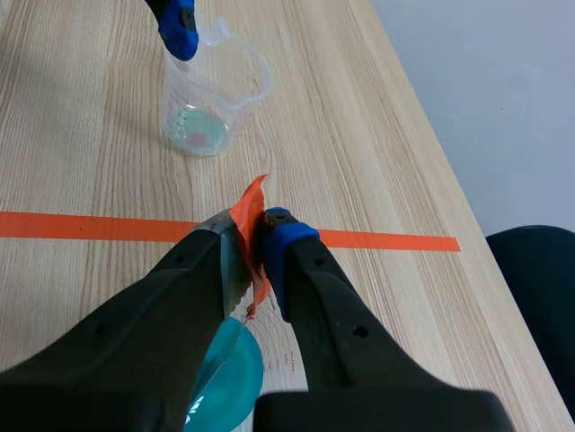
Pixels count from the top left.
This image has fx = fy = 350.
The z-distance from the camera to the surface at (216, 37) is 33 cm.
The estimated depth of the surface at (288, 342) from the camera is 29 cm.
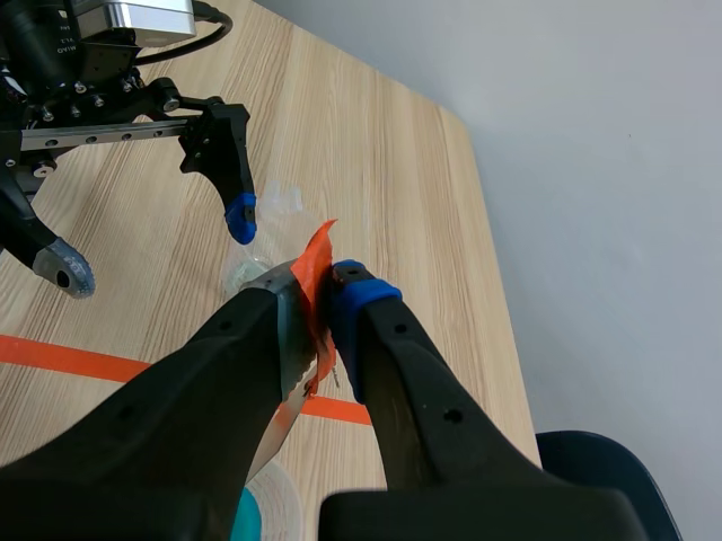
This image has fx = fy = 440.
The z-distance from the camera to the surface at (269, 79) is 66 cm.
The estimated depth of the surface at (281, 74) from the camera is 68 cm.
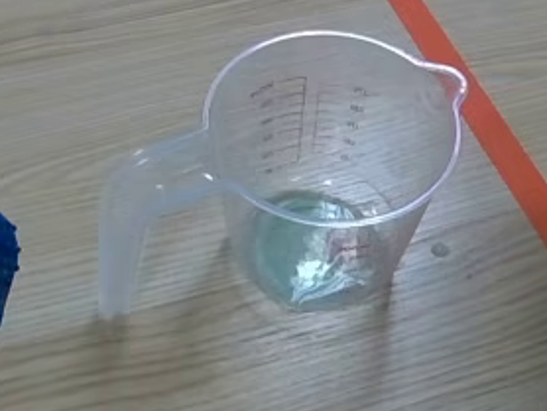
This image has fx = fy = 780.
The z-distance from the camera to the surface at (388, 274) is 33 cm.
The estimated depth of the surface at (441, 258) from the camera is 35 cm.
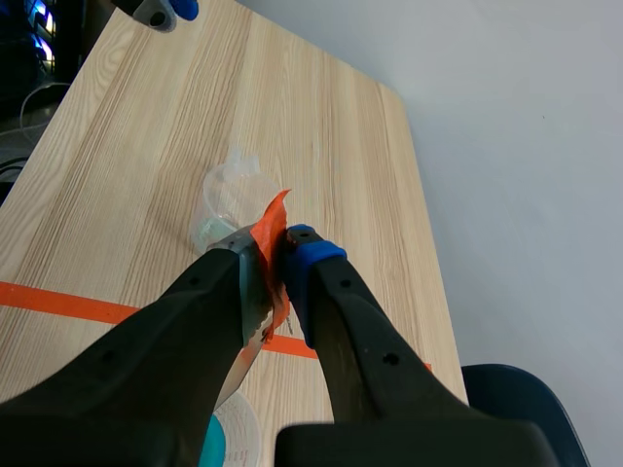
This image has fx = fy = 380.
The z-distance from the camera to the surface at (293, 41) is 79 cm.
The estimated depth of the surface at (125, 195) from the camera is 43 cm.
